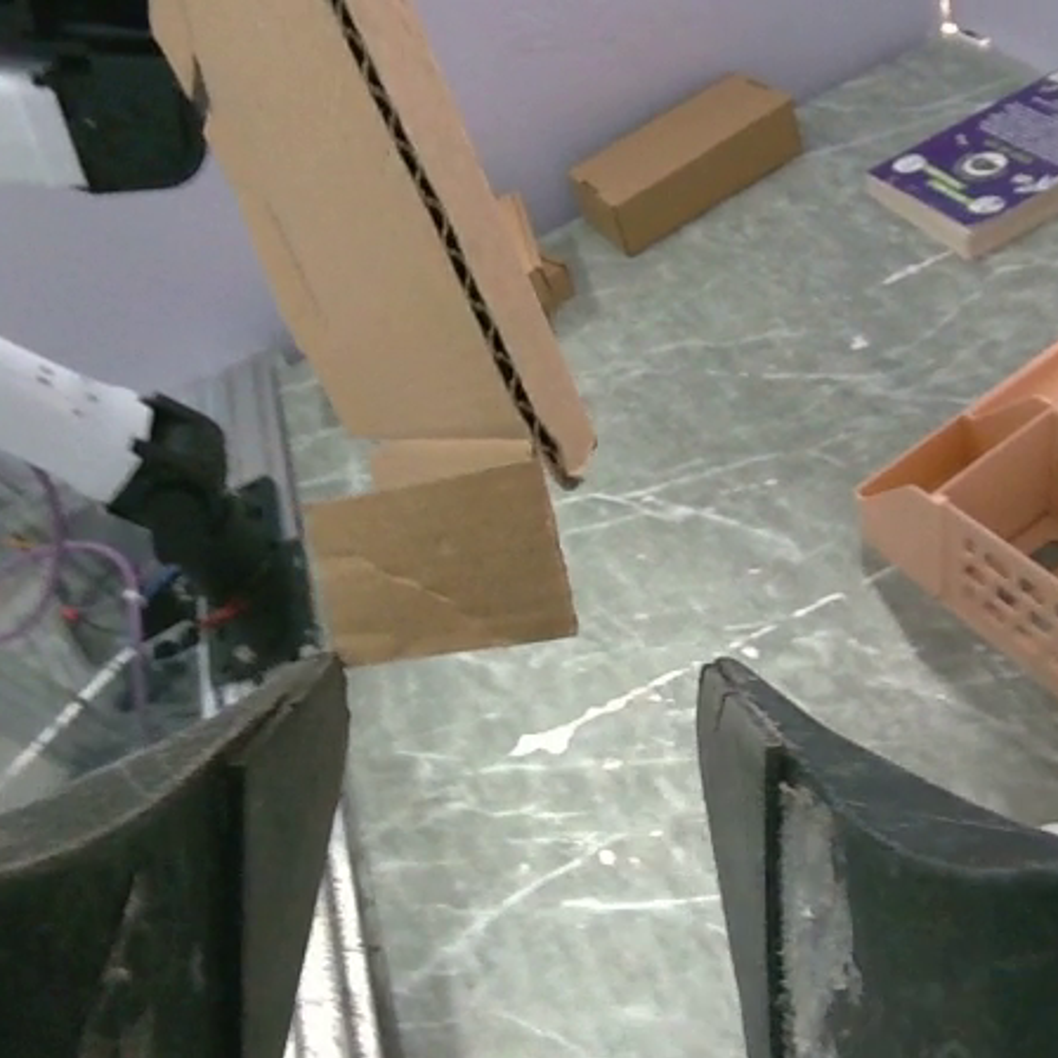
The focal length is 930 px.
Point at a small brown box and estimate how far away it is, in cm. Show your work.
Location: (683, 157)
Edges: (587, 221), (790, 99)
Size in pixels = sqrt((790 - 587)**2 + (221 - 99)**2) = 237 px
Actual size ~ 19.8 cm
Depth = focal length * actual size / size in pixels = 930 * 19.8 / 237 = 77.7 cm
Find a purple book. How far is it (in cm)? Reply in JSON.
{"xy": [1035, 135], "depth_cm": 69.5}
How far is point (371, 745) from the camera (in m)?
0.589
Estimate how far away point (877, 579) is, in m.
0.537
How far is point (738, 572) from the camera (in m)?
0.574
